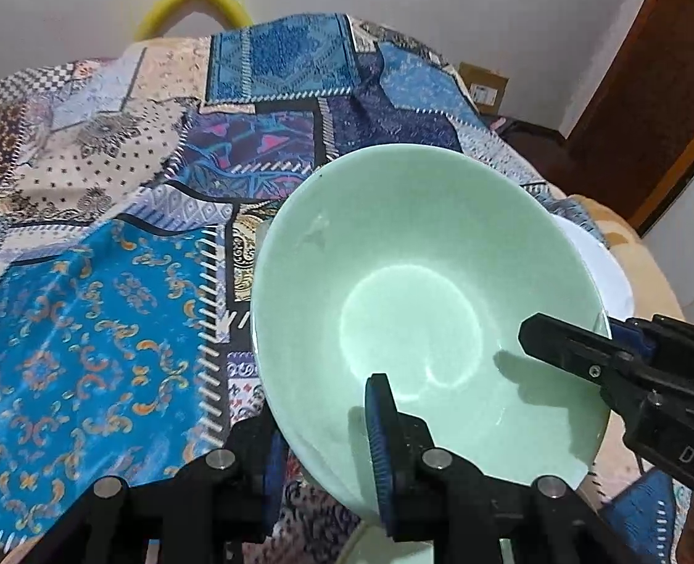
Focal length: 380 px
Prompt: Of the two, the surface at 289,108 and the surface at 99,393, which is closest to the camera?
Response: surface at 99,393

Prompt: Does the camera see the surface at 338,178 at a greater distance than the surface at 95,272? Reply YES or NO.
Response: NO

Prompt: The surface at 158,403 is less than 10 centimeters from camera, true? Reply YES or NO.
Response: NO

Prompt: depth from camera for the surface at 23,197
(Unit: centimeters) Number only.
Response: 32.7

Prompt: how far away is the surface at 591,488 from the camera in this shot
(Unit: centimeters) Number only.
Response: 22.2

Prompt: How far from the surface at 158,403 is the surface at 95,272? (Unit: centimeters) Number only.
Response: 11.7

Prompt: Tell me the distance between the surface at 289,108 and the surface at 338,178. (Unit: centimeters) Number only.
Response: 47.2

Prompt: How far off is the surface at 23,197 from the surface at 591,488? (Unit: centimeters) Number only.
Response: 65.4

